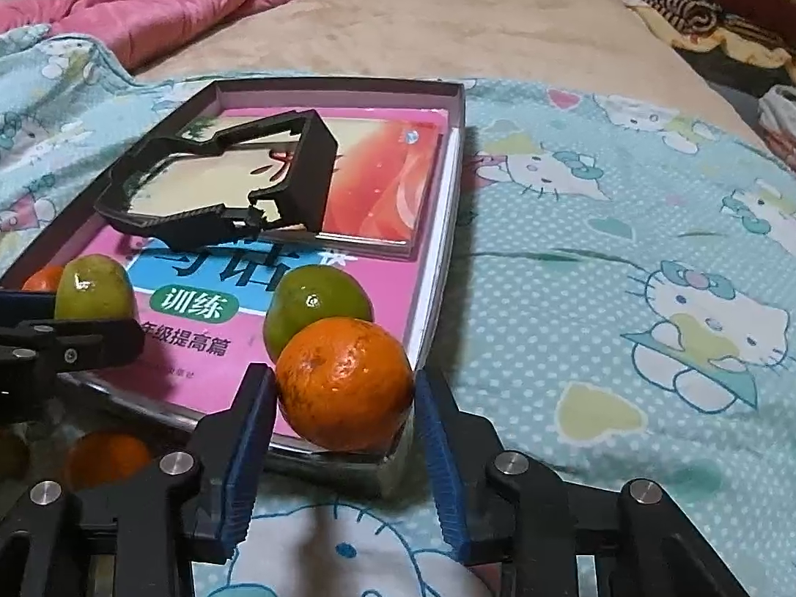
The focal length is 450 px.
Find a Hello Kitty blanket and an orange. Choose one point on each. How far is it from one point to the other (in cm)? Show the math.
Hello Kitty blanket: pixel (652, 306), depth ~ 18.4 cm
Orange: pixel (343, 375), depth ~ 10.8 cm
Offset in the image plane ~ 14.9 cm
Depth offset = 18.4 - 10.8 = 7.6 cm
Total distance = sqrt(offset in the image plane**2 + depth offset**2) = sqrt(14.9**2 + 7.6**2) = 16.7 cm
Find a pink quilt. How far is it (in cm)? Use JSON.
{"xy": [144, 11], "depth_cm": 57.7}
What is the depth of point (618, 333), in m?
0.173
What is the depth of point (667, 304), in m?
0.183
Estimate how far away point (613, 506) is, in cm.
6.4
